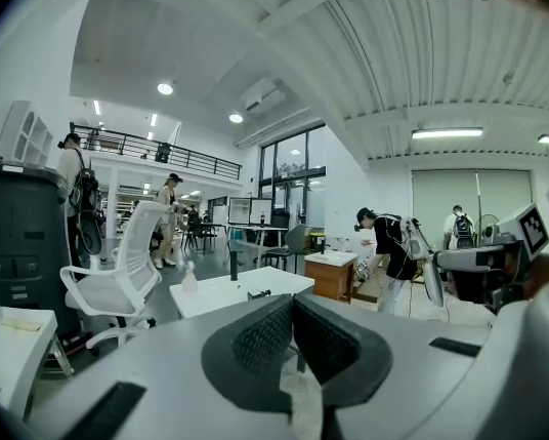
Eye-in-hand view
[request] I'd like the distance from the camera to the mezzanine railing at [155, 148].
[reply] 5.07 metres
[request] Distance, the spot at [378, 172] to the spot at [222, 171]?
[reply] 6.13 metres
